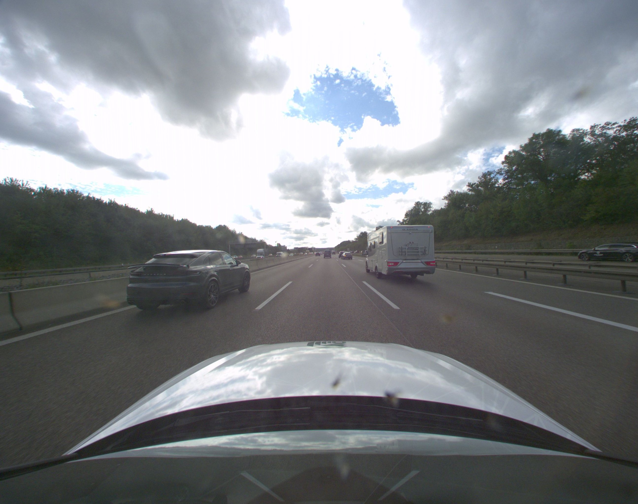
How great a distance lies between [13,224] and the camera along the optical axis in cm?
3925

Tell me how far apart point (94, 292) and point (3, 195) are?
222 ft

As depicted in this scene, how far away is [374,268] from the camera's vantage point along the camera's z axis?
14.1 metres

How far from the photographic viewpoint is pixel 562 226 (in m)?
30.6

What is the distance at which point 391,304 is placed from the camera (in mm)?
6800

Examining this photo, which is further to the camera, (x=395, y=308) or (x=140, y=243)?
(x=140, y=243)

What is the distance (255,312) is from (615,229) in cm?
3593

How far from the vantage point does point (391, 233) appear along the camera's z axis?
1026 cm

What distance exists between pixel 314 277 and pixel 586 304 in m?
11.1

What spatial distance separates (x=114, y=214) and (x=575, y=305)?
80.7 meters

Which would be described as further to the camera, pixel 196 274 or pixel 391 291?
pixel 391 291

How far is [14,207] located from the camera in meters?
41.1

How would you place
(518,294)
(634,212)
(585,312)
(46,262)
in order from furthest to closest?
(46,262)
(634,212)
(518,294)
(585,312)

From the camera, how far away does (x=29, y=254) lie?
4110 centimetres

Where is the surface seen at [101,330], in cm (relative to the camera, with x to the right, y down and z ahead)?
(-390, 138, 418)

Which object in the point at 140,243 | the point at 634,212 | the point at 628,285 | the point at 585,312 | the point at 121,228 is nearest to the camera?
the point at 585,312

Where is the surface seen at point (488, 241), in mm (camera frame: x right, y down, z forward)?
(29158, -1531, 42195)

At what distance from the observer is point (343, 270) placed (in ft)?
63.2

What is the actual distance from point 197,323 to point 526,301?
8760 millimetres

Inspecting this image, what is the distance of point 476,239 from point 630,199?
2344cm

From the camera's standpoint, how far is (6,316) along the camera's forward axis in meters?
4.92

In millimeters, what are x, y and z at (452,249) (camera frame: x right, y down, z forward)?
(28232, -330, 52414)

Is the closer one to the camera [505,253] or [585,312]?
[585,312]
